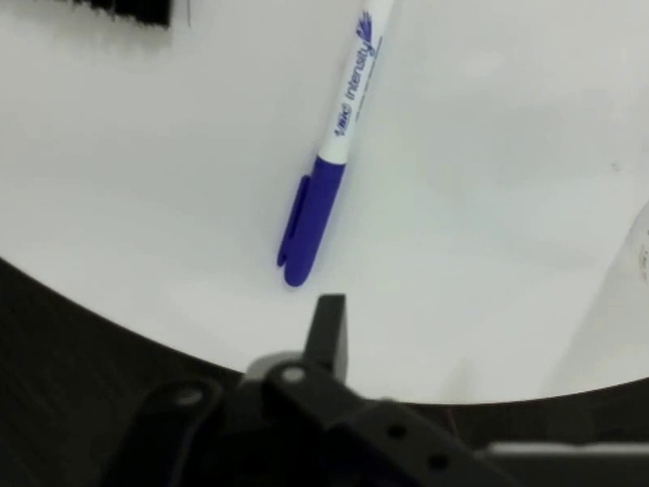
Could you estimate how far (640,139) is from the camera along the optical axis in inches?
9.56

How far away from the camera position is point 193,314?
288mm

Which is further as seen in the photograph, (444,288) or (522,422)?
(522,422)

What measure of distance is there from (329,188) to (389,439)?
0.165 meters

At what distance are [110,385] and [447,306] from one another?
46.05 inches

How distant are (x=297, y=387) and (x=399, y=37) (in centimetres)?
15.6

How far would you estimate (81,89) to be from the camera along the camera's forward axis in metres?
0.233

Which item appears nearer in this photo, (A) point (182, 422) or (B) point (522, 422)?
(A) point (182, 422)

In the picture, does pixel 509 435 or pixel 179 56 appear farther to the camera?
pixel 509 435

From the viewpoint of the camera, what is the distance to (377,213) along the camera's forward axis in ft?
0.854

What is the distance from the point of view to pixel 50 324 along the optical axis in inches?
48.07

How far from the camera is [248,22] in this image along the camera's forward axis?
220mm

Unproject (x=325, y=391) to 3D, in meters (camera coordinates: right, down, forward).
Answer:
(0.000, 0.027, 0.110)

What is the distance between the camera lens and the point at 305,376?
116 mm

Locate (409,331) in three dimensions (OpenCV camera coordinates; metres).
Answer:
(0.043, 0.045, 0.295)

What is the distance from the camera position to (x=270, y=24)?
8.67 inches

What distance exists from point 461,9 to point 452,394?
0.201 meters

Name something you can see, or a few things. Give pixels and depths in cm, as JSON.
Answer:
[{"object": "pen", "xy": [340, 131], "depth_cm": 23.8}]
